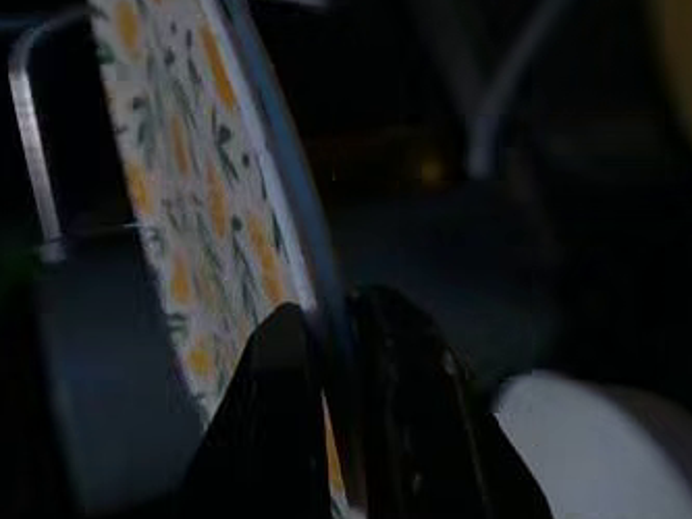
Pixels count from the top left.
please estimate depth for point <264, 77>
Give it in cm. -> Around 10.2 cm.
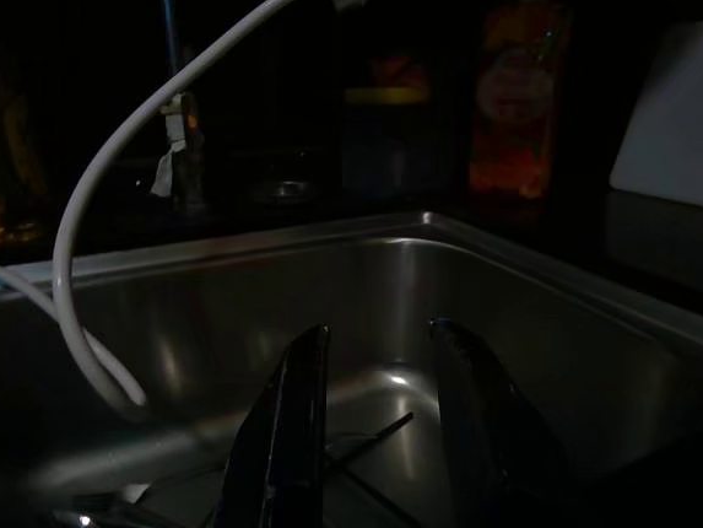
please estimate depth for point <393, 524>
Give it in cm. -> Around 45.2 cm.
